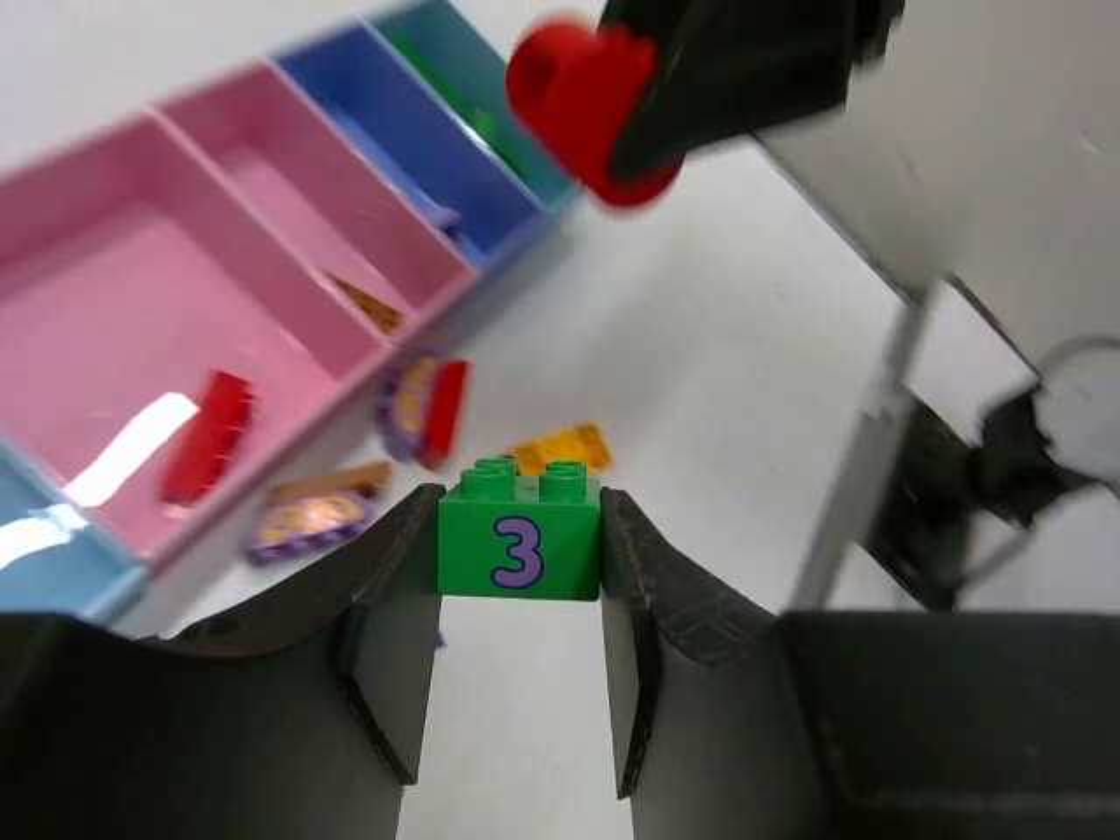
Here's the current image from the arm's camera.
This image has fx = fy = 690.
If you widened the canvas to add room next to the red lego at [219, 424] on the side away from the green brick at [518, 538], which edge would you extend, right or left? Left
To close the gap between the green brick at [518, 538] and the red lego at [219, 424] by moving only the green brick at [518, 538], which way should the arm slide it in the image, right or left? Left
